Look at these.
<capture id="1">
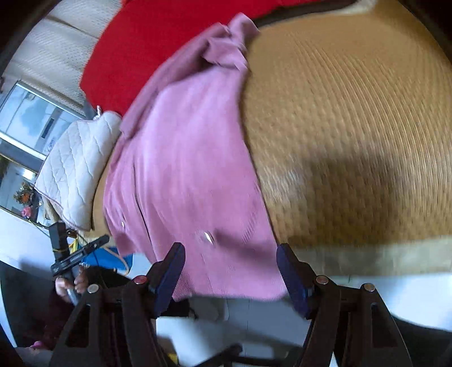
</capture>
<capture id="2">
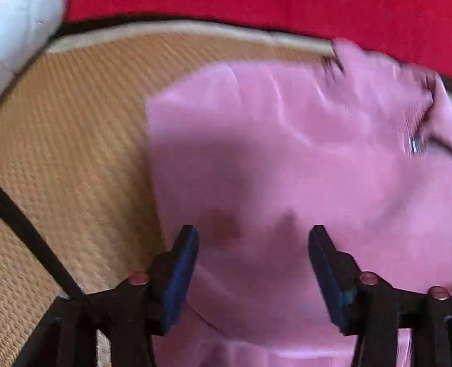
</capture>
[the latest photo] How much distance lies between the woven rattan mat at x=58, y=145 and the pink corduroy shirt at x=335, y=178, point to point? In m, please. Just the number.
0.252

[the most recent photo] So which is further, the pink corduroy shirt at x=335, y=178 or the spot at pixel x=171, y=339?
pink corduroy shirt at x=335, y=178

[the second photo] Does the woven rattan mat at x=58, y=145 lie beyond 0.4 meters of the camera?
No

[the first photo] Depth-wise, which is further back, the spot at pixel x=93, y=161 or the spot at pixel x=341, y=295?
spot at pixel x=93, y=161

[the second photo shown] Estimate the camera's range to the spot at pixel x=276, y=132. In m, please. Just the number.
0.206

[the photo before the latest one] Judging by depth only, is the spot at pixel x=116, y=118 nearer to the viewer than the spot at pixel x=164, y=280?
No

